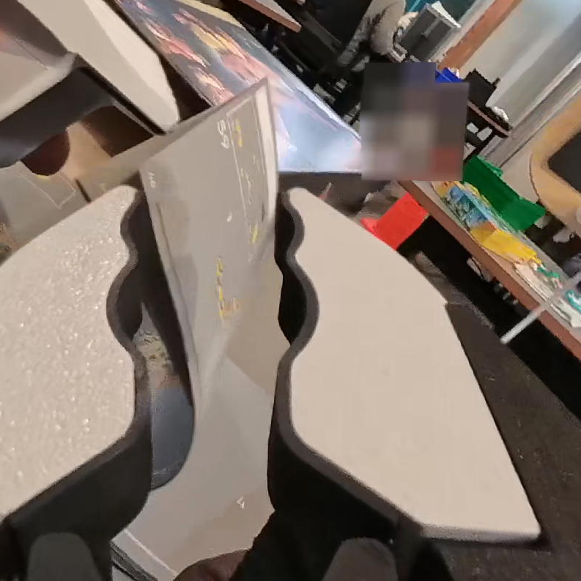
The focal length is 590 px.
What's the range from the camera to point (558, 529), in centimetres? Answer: around 7.1cm
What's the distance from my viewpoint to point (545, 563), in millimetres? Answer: around 67mm
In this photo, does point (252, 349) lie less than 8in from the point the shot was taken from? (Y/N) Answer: N
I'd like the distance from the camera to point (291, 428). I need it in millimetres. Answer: around 76mm
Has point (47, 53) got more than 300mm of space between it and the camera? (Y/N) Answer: N
